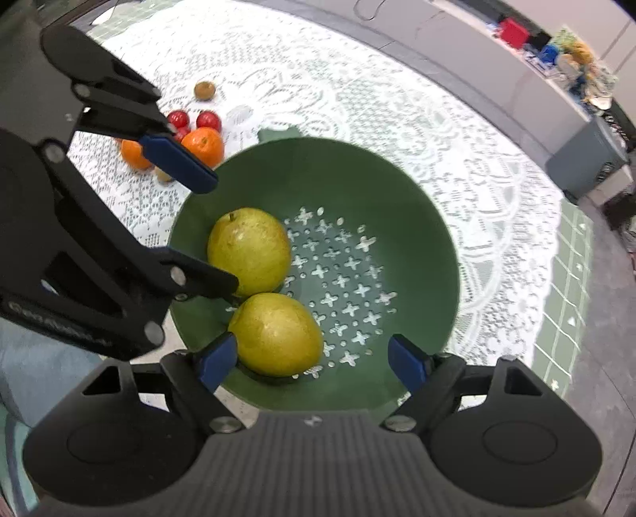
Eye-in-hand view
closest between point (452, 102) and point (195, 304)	point (195, 304)
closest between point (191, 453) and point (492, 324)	point (191, 453)
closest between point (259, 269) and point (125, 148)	point (259, 269)
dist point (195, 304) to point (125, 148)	19.9 cm
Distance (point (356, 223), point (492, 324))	18.3 cm
